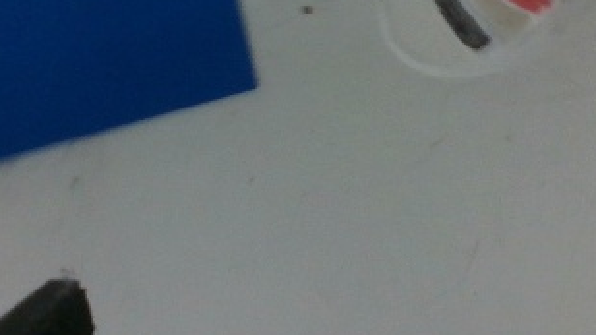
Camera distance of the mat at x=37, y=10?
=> roughly 354 millimetres
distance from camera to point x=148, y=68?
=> roughly 340 millimetres
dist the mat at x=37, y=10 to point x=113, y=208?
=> roughly 86 millimetres
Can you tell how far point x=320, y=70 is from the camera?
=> roughly 319 millimetres
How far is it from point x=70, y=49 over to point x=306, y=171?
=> roughly 110 millimetres
